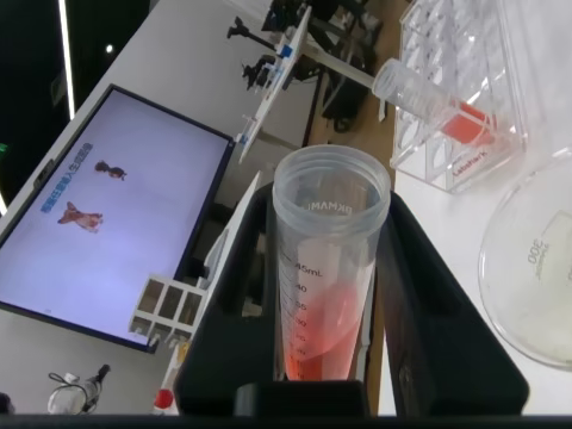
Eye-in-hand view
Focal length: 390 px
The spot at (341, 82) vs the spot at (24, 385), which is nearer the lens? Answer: Pretty sure it's the spot at (24, 385).
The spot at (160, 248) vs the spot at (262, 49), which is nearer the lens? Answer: Pretty sure it's the spot at (160, 248).
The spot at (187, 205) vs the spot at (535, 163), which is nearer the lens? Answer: Pretty sure it's the spot at (535, 163).
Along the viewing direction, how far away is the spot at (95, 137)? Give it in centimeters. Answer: 296 centimeters from the camera.
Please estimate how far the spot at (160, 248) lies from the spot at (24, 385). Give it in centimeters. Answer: Straight line: 118 centimeters.
